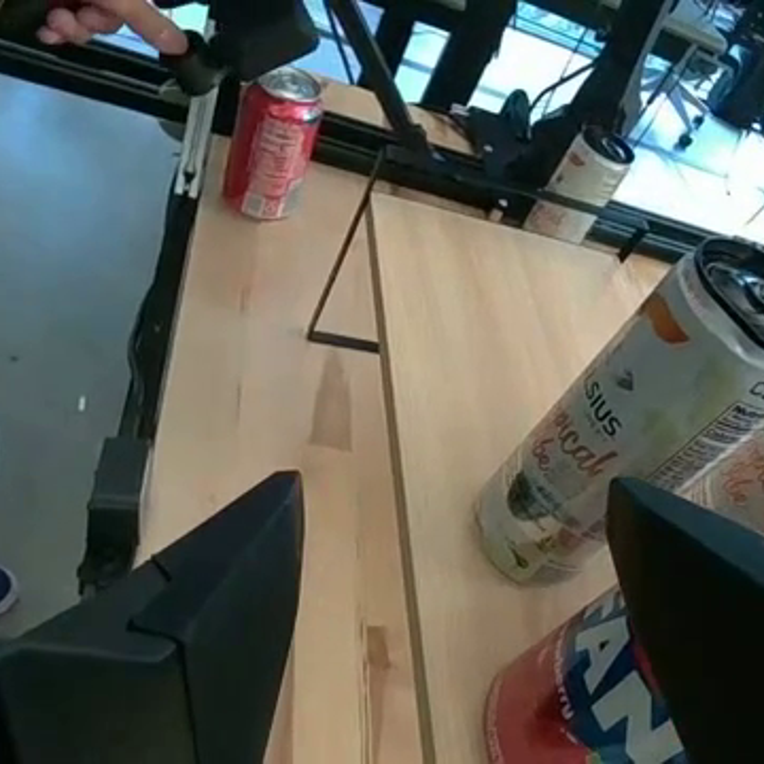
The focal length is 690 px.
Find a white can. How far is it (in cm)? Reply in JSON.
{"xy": [593, 170], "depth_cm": 61.6}
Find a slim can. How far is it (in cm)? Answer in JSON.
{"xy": [728, 346], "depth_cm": 19.6}
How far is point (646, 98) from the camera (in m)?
3.783
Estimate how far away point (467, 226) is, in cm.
46.5
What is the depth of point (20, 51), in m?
0.618
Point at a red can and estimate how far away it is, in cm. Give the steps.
Position in the image: (281, 98)
Endpoints: (235, 132), (311, 151)
Apparent size = √((311 - 235)² + (151 - 132)²) = 78 px
Physical size ≈ 6.3 cm
Distance = focal length · physical size / apparent size = 690 · 6.3 / 78 = 55.7 cm
